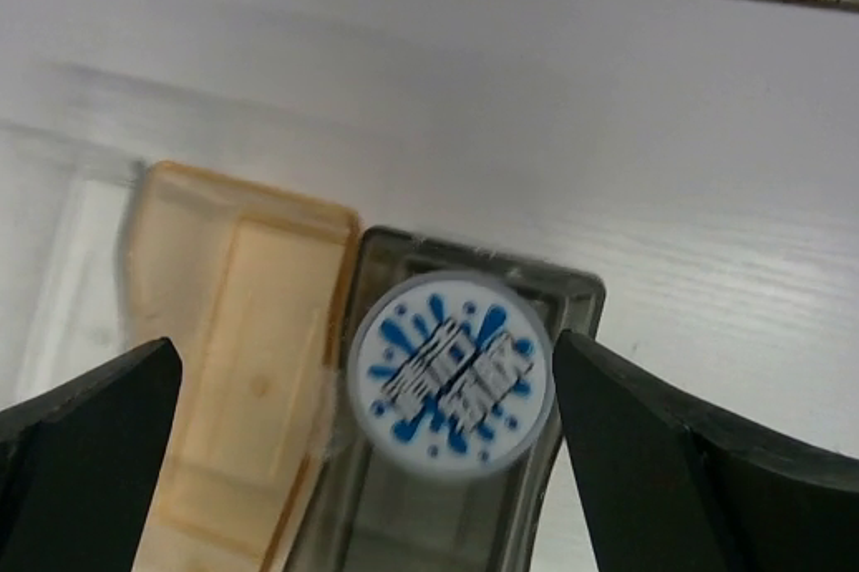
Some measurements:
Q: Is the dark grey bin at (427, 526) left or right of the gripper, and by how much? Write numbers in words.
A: Two centimetres right.
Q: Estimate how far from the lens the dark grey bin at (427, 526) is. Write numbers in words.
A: Twenty-seven centimetres.
